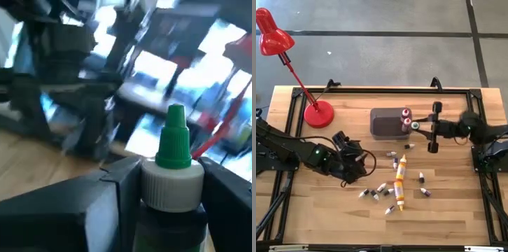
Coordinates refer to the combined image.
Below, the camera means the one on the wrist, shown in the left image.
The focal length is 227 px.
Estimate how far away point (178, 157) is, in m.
0.091
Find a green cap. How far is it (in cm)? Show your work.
Location: (172, 146)
Edge pixels: (173, 104), (173, 169)
Apparent size = 169 − 104 = 65 px
Actual size ≈ 2.6 cm
Depth = focal length × actual size ÷ apparent size = 227 × 2.6 ÷ 65 = 9.1 cm
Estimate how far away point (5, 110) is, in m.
0.666
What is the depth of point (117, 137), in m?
1.061
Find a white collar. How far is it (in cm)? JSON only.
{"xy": [172, 188], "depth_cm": 8.5}
